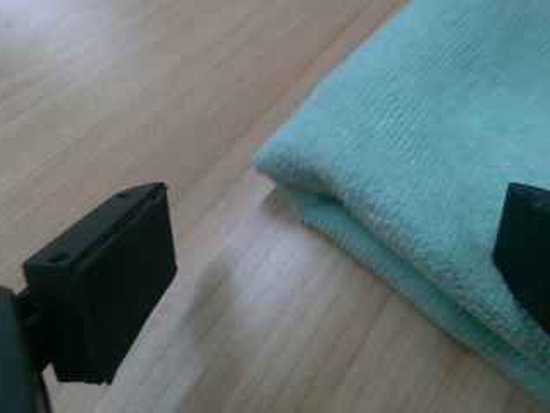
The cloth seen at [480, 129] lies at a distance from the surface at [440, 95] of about 1.8 cm.
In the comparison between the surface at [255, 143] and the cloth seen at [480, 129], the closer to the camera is the cloth seen at [480, 129].
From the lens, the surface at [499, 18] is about 11.1 cm away.
